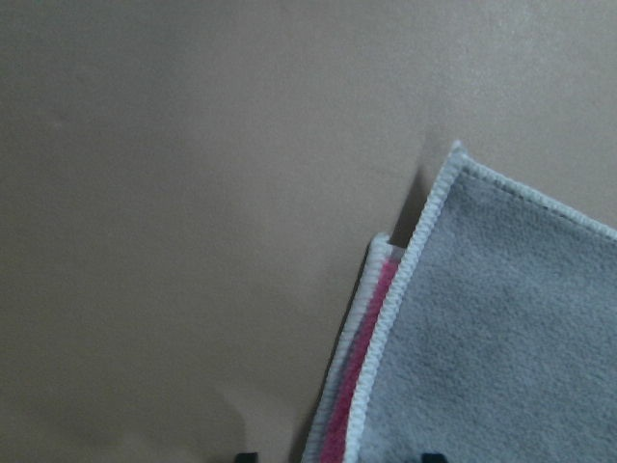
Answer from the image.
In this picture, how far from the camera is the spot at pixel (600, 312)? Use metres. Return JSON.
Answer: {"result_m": 0.175}
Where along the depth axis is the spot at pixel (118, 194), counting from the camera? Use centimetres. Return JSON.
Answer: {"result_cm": 16.2}
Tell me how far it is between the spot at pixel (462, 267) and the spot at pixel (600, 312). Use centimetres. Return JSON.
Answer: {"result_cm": 5.9}
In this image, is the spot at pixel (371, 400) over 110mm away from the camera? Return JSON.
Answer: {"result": true}
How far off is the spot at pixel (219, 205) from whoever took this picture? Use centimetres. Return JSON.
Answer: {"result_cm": 16.6}
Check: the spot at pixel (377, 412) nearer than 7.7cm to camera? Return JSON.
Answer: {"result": false}
